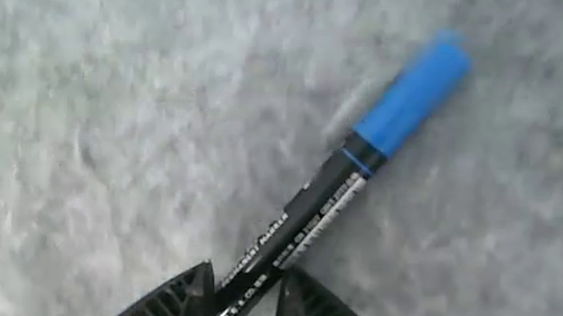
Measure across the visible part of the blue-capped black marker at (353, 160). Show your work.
Actual size: about 8.3 cm
Edge pixels: (216, 311), (459, 46)
Size in pixels = sqrt((459 - 216)^2 + (311 - 46)^2) = 360 px
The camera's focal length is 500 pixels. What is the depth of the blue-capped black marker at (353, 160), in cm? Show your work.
Distance = focal length * actual size / size in pixels = 500 * 8.3 / 360 = 11.5 cm
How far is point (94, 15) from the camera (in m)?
0.14
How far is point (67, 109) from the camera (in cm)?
14.4
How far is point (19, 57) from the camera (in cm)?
14.8
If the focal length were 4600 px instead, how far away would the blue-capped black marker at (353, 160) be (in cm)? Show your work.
Distance = focal length * actual size / size in pixels = 4600 * 8.3 / 360 = 106.1 cm
